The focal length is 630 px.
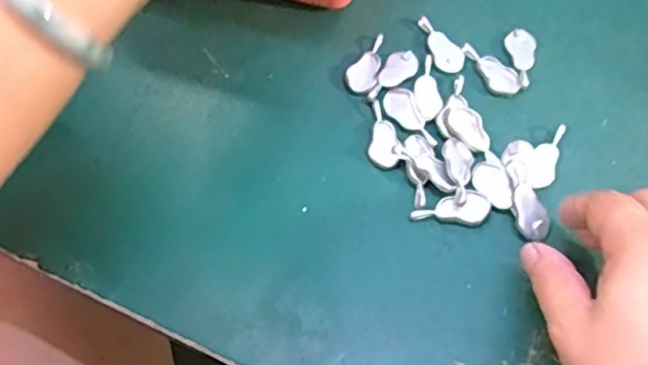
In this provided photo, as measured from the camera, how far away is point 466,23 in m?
0.387

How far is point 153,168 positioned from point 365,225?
4.79 inches

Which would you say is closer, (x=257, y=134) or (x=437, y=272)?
(x=437, y=272)

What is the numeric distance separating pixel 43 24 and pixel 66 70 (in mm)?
19

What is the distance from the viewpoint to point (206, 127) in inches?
14.23

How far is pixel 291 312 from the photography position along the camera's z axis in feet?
1.011

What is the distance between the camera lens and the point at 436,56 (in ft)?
1.230

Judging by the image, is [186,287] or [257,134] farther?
[257,134]

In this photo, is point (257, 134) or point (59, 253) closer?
point (59, 253)

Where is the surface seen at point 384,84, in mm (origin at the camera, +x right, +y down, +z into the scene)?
(36, -58, 366)

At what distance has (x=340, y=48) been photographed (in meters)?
0.381

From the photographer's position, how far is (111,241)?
0.329 metres

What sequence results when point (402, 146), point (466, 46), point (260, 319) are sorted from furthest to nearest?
point (466, 46) → point (402, 146) → point (260, 319)

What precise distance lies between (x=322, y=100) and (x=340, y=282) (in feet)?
0.365

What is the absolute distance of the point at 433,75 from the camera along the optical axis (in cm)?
36.8

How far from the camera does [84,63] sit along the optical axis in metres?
0.231

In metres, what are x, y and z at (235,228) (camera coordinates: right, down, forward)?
(-0.047, 0.024, 0.332)

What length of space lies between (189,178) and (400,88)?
0.431 feet

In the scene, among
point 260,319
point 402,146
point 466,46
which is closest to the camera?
point 260,319

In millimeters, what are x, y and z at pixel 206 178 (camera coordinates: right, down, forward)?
(-65, -2, 347)

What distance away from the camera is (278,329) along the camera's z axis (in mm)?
304

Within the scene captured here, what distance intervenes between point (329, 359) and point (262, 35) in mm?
201

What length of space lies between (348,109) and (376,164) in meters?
0.040
